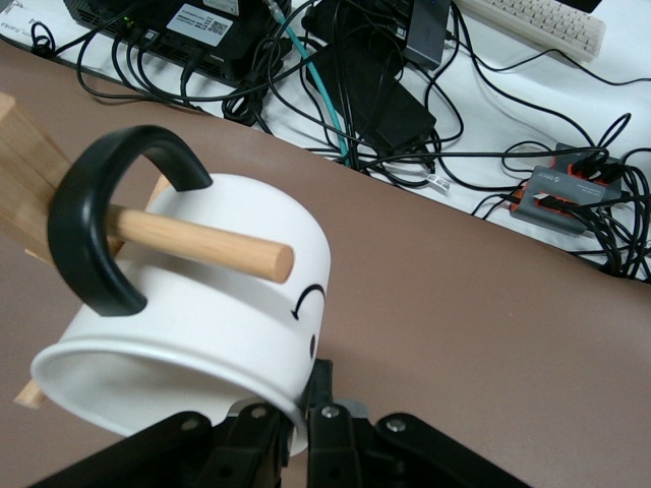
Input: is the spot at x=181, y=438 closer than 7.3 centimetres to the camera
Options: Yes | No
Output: No
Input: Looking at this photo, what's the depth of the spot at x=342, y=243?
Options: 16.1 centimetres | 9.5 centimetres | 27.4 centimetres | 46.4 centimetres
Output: 46.4 centimetres
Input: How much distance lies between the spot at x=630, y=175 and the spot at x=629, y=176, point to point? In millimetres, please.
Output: 3 millimetres
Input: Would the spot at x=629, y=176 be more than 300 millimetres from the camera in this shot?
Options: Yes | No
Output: Yes
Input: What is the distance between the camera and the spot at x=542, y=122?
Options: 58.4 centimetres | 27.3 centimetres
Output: 58.4 centimetres
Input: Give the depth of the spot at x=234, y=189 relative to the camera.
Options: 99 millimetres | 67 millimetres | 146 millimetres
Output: 146 millimetres
